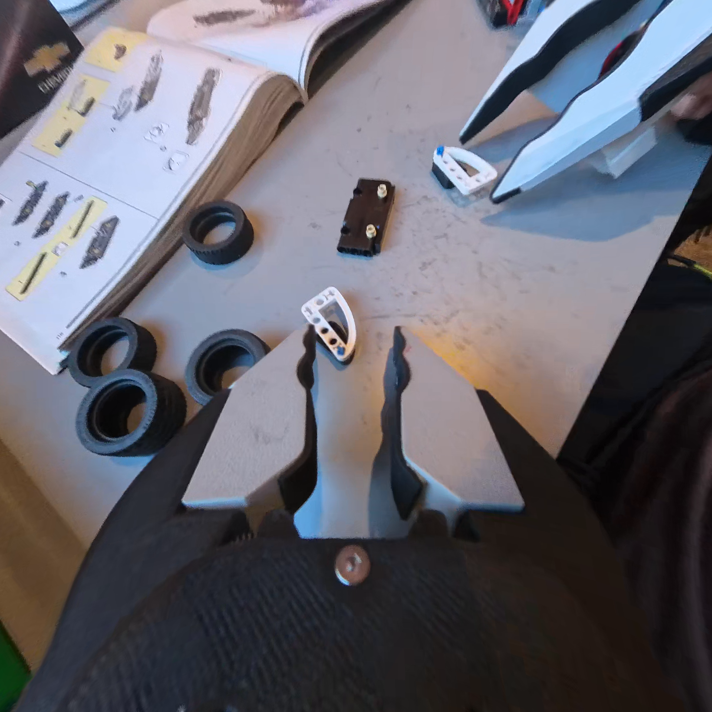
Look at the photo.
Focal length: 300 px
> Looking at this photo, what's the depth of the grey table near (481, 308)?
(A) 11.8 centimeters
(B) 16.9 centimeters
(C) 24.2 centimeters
(B)
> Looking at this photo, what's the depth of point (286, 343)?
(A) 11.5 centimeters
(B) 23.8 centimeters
(A)
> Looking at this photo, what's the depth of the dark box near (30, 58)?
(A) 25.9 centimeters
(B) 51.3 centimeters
(A)
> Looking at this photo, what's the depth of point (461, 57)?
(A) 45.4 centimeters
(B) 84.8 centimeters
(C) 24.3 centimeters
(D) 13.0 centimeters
(C)
